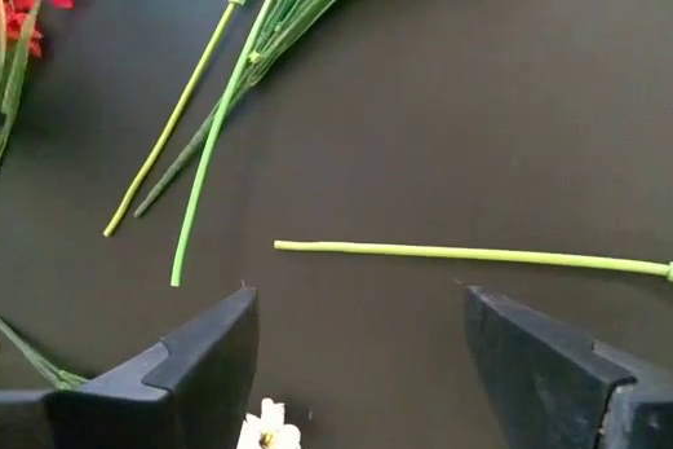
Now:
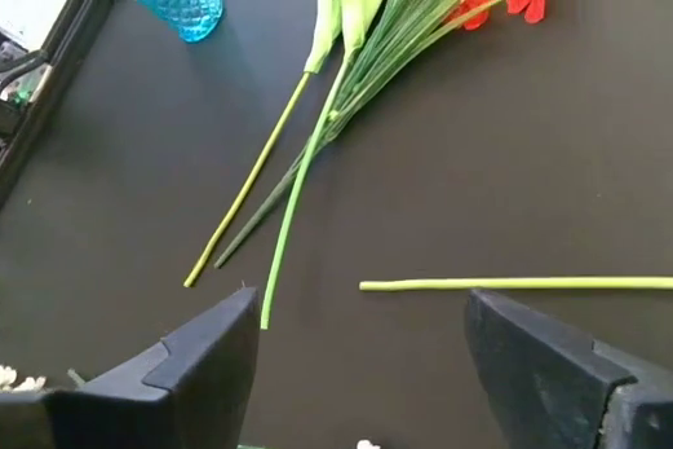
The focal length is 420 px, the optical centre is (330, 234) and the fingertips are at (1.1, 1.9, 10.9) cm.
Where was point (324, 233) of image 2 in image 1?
[243, 187]
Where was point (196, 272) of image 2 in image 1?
[116, 221]
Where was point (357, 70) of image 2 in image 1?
[280, 6]
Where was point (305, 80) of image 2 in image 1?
[230, 12]
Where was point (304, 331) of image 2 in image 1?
[219, 289]
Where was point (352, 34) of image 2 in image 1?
out of view
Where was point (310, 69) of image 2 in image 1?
[235, 0]
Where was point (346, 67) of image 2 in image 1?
[270, 2]
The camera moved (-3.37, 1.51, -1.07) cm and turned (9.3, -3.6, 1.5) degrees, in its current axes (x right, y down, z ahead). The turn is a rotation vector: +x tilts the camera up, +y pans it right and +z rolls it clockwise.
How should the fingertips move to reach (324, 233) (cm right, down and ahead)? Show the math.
In image 1: (243, 187)
Lens distortion: small
Corrected for the turn = (243, 187) rotated by (-9.3, 3.6, -1.5) degrees = (270, 257)
Shift in x = 270 - 324 = -54 px
Pixels from centre = 270 - 330 = -60 px
Depth = (focal length * move right - pixels from centre * move ahead) / shift = (420 * (-3.37) - (-60) * (-1.07)) / (-54) = (-1415.4 - 64.2) / (-54) = -1479.6 / (-54) = 27.4 cm
Right of the camera = (x - centre x) * depth / focal length = (324 - 330) * 27.4 / 420 = -0.4 cm
Down from the camera = (y - centre y) * depth / focal length = (233 - 234) * 27.4 / 420 = -0.1 cm
From the fingertips = (right, down, depth) - fingertips = (-0.4, -0.1, 27.4) - (1.1, 1.9, 10.9) = (-1.5, -2.0, 16.5) cm
Would the fingertips close on that exact spot? no
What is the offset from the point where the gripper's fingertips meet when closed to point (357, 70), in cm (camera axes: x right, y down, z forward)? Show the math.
In image 1: (280, 6)
Lens distortion: small
Corrected for the turn = (280, 6) rotated by (-9.3, 3.6, -1.5) degrees = (305, 90)
Shift in x = 305 - 357 = -52 px
Pixels from centre = 305 - 330 = -25 px
Depth = (focal length * move right - pixels from centre * move ahead) / shift = (420 * (-3.37) - (-25) * (-1.07)) / (-52) = (-1415.4 - 26.75) / (-52) = -1442.15 / (-52) = 27.7 cm
Right of the camera = (x - centre x) * depth / focal length = (357 - 330) * 27.7 / 420 = 1.8 cm
Down from the camera = (y - centre y) * depth / focal length = (70 - 234) * 27.7 / 420 = -10.8 cm
From the fingertips = (right, down, depth) - fingertips = (1.8, -10.8, 27.7) - (1.1, 1.9, 10.9) = (0.7, -12.7, 16.8) cm
Would the fingertips close on that exact spot? no
